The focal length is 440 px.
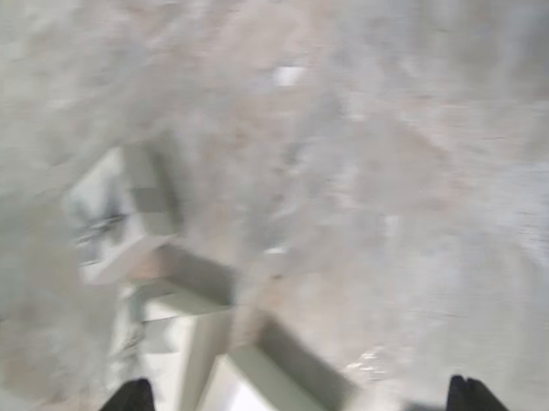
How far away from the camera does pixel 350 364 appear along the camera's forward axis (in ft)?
0.891

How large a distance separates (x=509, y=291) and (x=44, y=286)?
0.395 meters

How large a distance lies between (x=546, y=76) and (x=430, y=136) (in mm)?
64

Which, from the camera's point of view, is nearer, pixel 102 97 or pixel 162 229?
pixel 162 229

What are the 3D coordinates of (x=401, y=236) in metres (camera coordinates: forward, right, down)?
(0.257, 0.074, 0.016)

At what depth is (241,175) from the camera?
32.0cm

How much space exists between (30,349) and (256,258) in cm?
26.8

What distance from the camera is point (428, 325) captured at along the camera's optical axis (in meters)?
0.248

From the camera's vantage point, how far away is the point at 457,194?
0.241 meters

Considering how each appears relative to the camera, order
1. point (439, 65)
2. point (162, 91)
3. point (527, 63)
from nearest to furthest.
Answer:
point (527, 63) → point (439, 65) → point (162, 91)

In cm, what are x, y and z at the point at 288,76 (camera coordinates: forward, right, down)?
(30.2, 1.1, -8.4)

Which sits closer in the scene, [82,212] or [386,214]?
[386,214]

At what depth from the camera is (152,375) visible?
30.7cm

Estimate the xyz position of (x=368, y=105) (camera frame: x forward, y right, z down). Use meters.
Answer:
(0.270, 0.059, -0.059)

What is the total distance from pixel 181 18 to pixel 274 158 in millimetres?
150

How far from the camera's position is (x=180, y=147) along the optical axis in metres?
0.353

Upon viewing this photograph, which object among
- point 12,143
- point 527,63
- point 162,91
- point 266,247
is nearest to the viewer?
point 527,63

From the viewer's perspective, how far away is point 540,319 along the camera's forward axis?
0.220 metres

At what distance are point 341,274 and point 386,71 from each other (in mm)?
119

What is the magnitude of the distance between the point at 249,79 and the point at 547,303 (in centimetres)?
22.4

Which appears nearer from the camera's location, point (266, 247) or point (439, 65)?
point (439, 65)

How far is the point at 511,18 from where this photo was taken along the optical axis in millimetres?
228

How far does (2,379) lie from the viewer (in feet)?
1.521
